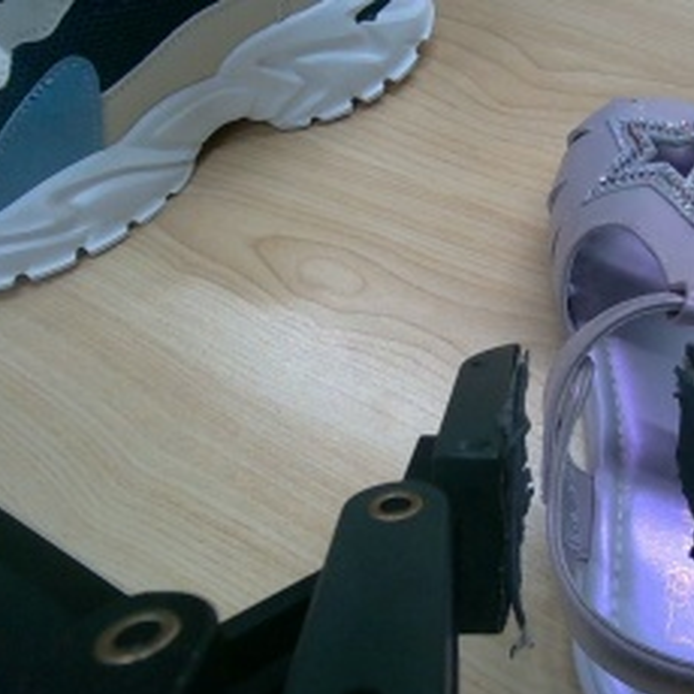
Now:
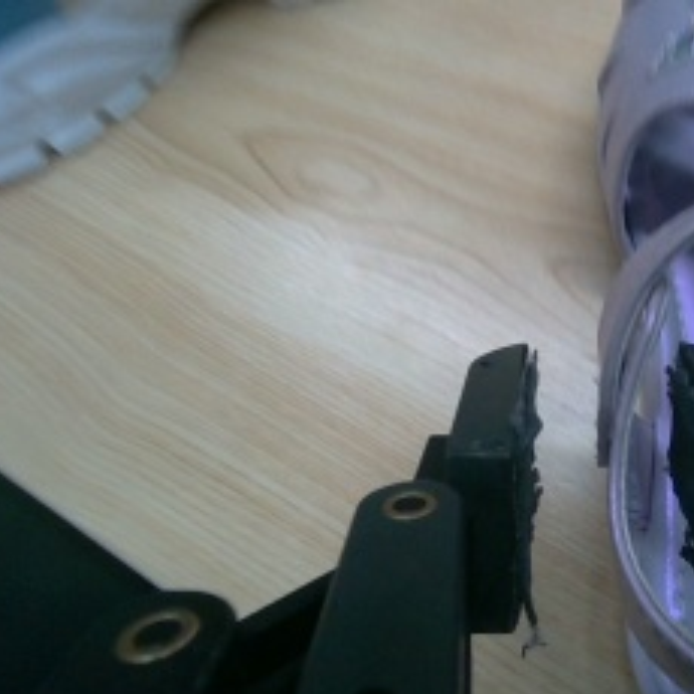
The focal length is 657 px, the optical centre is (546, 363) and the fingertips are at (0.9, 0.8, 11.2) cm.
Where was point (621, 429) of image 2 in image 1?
[556, 473]
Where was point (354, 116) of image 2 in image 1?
[346, 224]
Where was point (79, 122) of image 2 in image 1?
[114, 231]
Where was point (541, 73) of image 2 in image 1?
[505, 191]
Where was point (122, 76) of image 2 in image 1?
[151, 194]
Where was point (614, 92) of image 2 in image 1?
[559, 212]
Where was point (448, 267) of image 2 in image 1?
[424, 350]
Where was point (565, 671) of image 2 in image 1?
[522, 685]
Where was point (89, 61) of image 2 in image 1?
[125, 181]
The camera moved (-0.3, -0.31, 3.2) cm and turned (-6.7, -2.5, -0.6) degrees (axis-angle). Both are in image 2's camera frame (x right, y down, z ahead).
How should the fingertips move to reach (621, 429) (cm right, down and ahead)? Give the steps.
Match in image 1: (556, 473)
Lens distortion: small
Corrected for the turn = (556, 473) rotated by (6.7, 2.5, 0.6) degrees = (584, 396)
Shift in x = 584 − 621 = -37 px
Pixels from centre = 584 − 546 = 38 px
Depth = (focal length × move right − pixels from centre × move ahead) ÷ shift = (657 × (-0.3) − 38 × 3.2) ÷ (-37) = (-197.1 − 121.6) ÷ (-37) = -318.7 ÷ (-37) = 8.6 cm
Right of the camera = (x − centre x) × depth ÷ focal length = (621 − 546) × 8.6 ÷ 657 = 1.0 cm
Down from the camera = (y − centre y) × depth ÷ focal length = (429 − 363) × 8.6 ÷ 657 = 0.9 cm
From the fingertips = (right, down, depth) − fingertips = (1.0, 0.9, 8.6) − (0.9, 0.8, 11.2) = (0.1, 0.1, -2.6) cm
Between the fingers? maybe
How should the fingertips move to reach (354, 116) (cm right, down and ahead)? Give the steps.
Match in image 1: (346, 224)
Lens distortion: small
Corrected for the turn = (346, 224) rotated by (6.7, 2.5, 0.6) degrees = (373, 142)
Shift in y = 142 − 116 = 26 px
Pixels from centre = 142 − 363 = -221 px
Depth = (focal length × move down − pixels from centre × move ahead) ÷ shift = (657 × (-0.31) − (-221) × 3.2) ÷ 26 = (-203.67 − (-707.2)) ÷ 26 = 503.53 ÷ 26 = 19.4 cm
Right of the camera = (x − centre x) × depth ÷ focal length = (354 − 546) × 19.4 ÷ 657 = -5.7 cm
Down from the camera = (y − centre y) × depth ÷ focal length = (116 − 363) × 19.4 ÷ 657 = -7.3 cm
From the fingertips = (right, down, depth) − fingertips = (-5.7, -7.3, 19.4) − (0.9, 0.8, 11.2) = (-6.6, -8.1, 8.2) cm
Between the fingers? no
